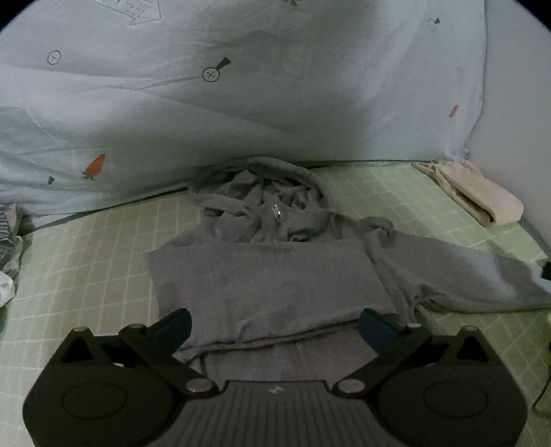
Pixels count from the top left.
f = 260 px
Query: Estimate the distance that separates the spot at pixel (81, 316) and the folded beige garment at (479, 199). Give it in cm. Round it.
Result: 73 cm
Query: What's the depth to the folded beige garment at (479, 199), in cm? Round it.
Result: 40 cm
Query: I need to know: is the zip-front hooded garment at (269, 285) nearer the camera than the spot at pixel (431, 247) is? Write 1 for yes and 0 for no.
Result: 1
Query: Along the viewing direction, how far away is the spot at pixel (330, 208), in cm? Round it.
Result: 37 cm
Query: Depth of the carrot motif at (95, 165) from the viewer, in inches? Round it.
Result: 15 in
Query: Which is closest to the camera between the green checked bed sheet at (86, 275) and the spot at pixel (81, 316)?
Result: the spot at pixel (81, 316)
